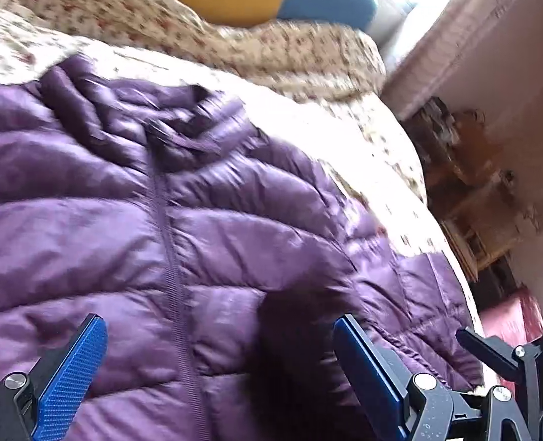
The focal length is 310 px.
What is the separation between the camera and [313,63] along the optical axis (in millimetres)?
897

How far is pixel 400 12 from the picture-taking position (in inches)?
44.11

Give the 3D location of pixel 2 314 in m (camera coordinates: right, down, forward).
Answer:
(-0.122, 0.043, 0.096)

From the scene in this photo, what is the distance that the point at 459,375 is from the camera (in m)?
0.200

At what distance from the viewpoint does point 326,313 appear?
0.506 feet

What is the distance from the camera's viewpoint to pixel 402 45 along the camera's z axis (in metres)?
1.121

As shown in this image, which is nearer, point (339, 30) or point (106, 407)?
point (106, 407)

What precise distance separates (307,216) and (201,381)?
16.2cm

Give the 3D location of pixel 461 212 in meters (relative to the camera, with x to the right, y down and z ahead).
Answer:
(1.130, -0.062, 1.574)

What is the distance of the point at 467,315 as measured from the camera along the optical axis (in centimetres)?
24.4

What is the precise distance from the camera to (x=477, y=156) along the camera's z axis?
5.393 feet

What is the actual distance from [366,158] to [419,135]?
1134mm

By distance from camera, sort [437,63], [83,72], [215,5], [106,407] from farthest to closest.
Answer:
[437,63]
[215,5]
[83,72]
[106,407]

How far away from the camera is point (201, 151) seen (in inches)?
8.87

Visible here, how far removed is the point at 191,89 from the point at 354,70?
85.0cm

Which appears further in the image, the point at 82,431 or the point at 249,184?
the point at 249,184

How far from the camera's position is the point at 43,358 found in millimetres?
66

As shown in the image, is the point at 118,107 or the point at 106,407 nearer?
the point at 106,407

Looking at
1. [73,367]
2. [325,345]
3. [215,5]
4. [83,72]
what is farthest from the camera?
[215,5]

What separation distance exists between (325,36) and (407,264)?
861mm

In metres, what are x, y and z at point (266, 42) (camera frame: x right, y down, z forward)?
(0.005, -0.499, 0.765)

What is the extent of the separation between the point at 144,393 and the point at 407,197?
1.805 ft
